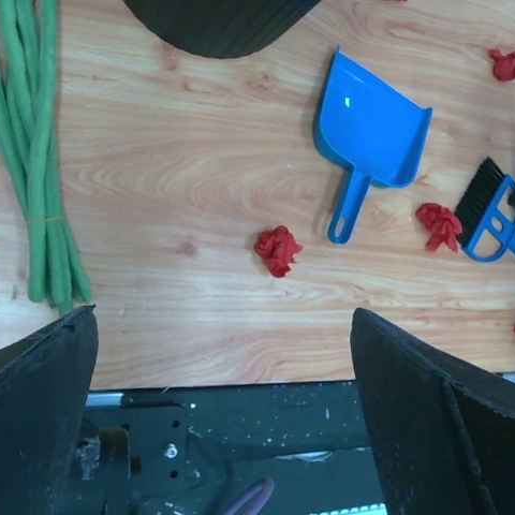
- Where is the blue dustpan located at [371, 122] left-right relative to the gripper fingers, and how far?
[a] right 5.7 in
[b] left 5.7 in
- a
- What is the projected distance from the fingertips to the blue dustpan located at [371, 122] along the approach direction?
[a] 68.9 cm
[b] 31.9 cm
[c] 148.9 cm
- b
